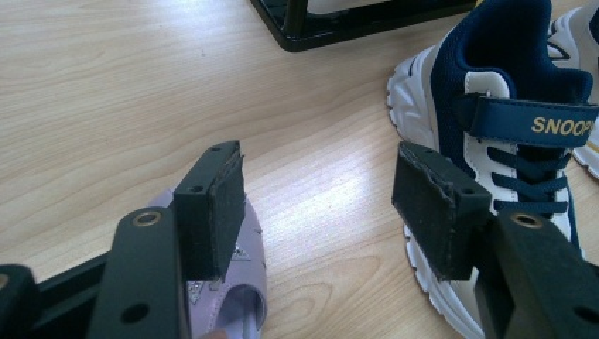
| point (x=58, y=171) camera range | 19.1 centimetres. |
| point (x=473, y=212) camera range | 7.6 centimetres. |
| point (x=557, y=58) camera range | 29.2 centimetres. |
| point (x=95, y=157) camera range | 19.9 centimetres. |
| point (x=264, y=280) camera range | 14.8 centimetres. |
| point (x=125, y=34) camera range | 25.5 centimetres. |
